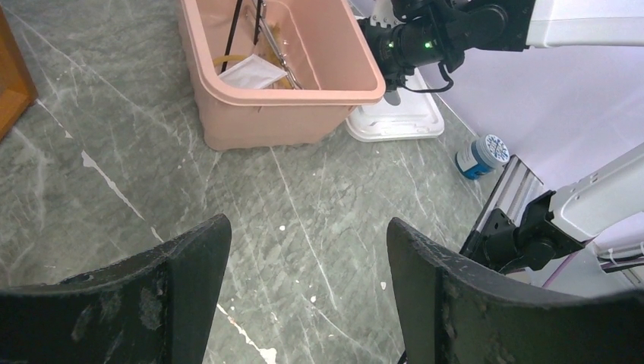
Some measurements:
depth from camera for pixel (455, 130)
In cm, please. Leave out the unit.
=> 67.5
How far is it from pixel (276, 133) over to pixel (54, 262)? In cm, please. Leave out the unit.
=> 25.9
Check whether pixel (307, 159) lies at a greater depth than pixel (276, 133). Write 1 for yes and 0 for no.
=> 1
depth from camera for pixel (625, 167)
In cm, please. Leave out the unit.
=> 36.7
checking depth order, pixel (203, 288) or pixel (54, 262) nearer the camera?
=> pixel (203, 288)
